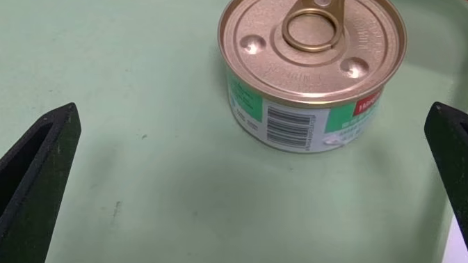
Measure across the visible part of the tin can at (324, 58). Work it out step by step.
Physical span: about 6.2 cm
Opposite edges: (228, 75), (405, 44)
Apparent span = sqrt((405 - 228)^2 + (75 - 44)^2) = 180 px
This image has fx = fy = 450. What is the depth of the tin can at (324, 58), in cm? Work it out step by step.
Depth = focal length * physical span / apparent span = 450 * 6.2 / 180 = 15.5 cm
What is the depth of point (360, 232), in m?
0.17
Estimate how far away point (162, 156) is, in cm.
19.2
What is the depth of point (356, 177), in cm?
18.3
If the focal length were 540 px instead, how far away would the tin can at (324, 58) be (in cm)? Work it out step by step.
Depth = focal length * physical span / apparent span = 540 * 6.2 / 180 = 18.6 cm
